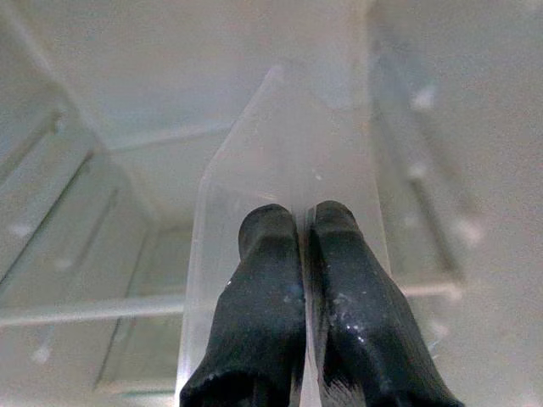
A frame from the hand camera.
1. camera to pixel (79,199) distance pls
Measure in cm. No need to be exact.
40 centimetres
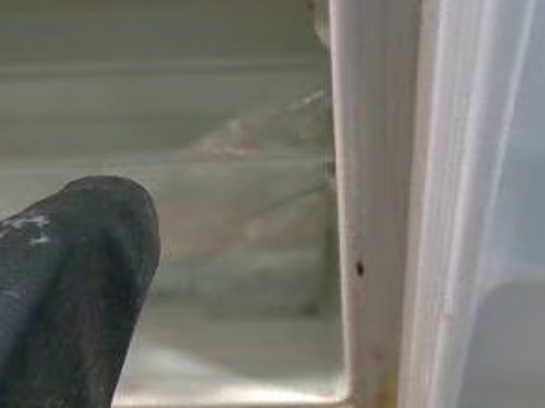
2. camera to pixel (37,372) distance pls
Measure in cm. No need to be exact.
7 centimetres
